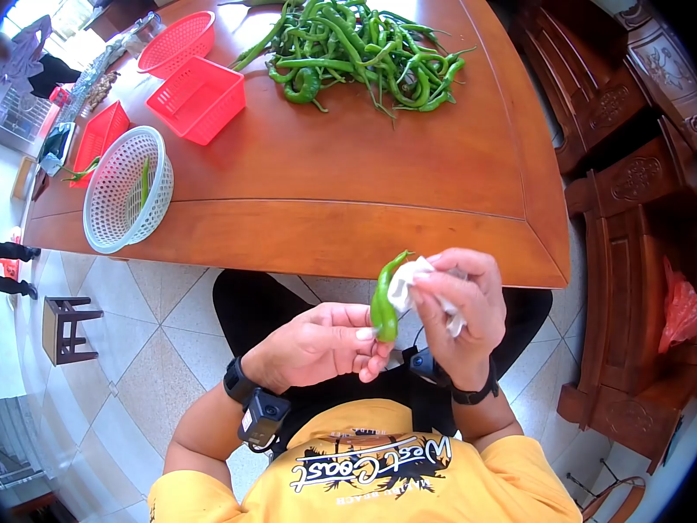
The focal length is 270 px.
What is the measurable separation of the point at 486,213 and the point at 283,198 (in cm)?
24.5

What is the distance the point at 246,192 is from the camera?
30.9 cm

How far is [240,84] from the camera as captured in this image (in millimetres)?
277

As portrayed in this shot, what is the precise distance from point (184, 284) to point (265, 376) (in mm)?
821

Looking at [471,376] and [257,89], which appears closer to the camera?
[471,376]

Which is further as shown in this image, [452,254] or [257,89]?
[257,89]

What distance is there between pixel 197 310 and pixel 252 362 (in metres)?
0.763

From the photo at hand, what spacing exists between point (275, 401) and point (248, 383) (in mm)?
40

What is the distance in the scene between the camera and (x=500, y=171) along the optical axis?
0.303 m

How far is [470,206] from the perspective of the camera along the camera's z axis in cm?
29.8

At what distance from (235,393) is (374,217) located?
0.786 ft

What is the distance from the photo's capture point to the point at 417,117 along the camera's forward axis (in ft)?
1.036

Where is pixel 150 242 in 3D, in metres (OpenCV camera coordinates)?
(-0.285, -0.028, 0.312)

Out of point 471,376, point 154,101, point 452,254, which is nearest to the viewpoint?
point 452,254

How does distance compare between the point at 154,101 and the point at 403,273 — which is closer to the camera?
the point at 403,273

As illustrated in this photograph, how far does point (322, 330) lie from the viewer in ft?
0.705

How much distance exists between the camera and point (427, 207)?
0.979 feet

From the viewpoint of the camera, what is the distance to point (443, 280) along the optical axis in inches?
6.78

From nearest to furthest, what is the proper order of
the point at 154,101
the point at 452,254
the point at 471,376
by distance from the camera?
1. the point at 452,254
2. the point at 471,376
3. the point at 154,101

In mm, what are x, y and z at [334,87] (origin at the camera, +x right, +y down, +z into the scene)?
(-16, -244, 320)

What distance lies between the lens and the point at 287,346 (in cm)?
21.2

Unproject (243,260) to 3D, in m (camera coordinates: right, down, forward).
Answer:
(-0.123, -0.001, 0.299)

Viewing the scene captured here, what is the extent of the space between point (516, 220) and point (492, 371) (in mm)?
188
